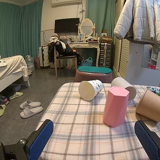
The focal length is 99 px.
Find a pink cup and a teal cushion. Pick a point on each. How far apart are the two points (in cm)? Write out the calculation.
Pink cup: at (116, 107), depth ≈ 22.9 cm
Teal cushion: at (94, 69), depth ≈ 88.4 cm
Difference across the image ≈ 24.3 cm
Depth difference = 88.4 - 22.9 = 65.5 cm
Distance = √(difference across the image² + depth difference²) = √(24.3² + 65.5²) = 69.9 cm
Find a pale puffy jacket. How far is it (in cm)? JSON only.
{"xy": [141, 16], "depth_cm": 77.0}
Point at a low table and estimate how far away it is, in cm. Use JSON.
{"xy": [91, 137], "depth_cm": 22.2}
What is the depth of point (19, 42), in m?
2.44
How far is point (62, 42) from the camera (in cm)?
162.6
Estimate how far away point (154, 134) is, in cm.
7.5
